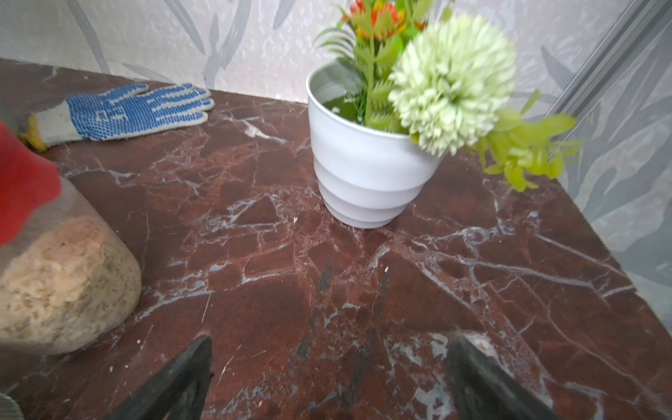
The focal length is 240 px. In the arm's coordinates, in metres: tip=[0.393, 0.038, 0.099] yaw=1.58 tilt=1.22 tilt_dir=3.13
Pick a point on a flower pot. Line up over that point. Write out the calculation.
Flower pot: at (374, 169)
Spot straight below the gripper: (318, 389)
Gap right in the picture: about 0.032 m
Gap up in the picture: about 0.111 m
Picture right, in the arm's axes = (cos(yaw), sin(yaw)) = (cos(1.58), sin(1.58)) = (-0.009, 1.000)
Picture up, in the arm's axes = (-sin(yaw), cos(yaw)) = (-1.000, -0.009)
Move = gap right * picture right + gap up * picture up = 0.032 * (-0.009, 1.000) + 0.111 * (-1.000, -0.009) = (-0.111, 0.031) m
Target = tip + move = (0.393, 0.038) + (-0.111, 0.031) = (0.282, 0.069) m
Length of the move = sqrt((-0.111)^2 + 0.031^2) = 0.115 m
Lined up before moving (within 0.02 m)? 0.115 >= 0.02, so no
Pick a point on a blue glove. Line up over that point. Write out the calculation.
Blue glove: at (115, 114)
Spot straight below the gripper: (318, 389)
Gap right in the picture: about -0.300 m
Gap up in the picture: about 0.290 m
Picture right, in the arm's axes = (cos(yaw), sin(yaw)) = (cos(1.58), sin(1.58)) = (-0.009, 1.000)
Picture up, in the arm's axes = (-sin(yaw), cos(yaw)) = (-1.000, -0.009)
Move = gap right * picture right + gap up * picture up = -0.300 * (-0.009, 1.000) + 0.290 * (-1.000, -0.009) = (-0.287, -0.303) m
Target = tip + move = (0.393, 0.038) + (-0.287, -0.303) = (0.106, -0.265) m
Length of the move = sqrt((-0.287)^2 + (-0.303)^2) = 0.417 m
Lined up before moving (within 0.02 m)? 0.417 >= 0.02, so no
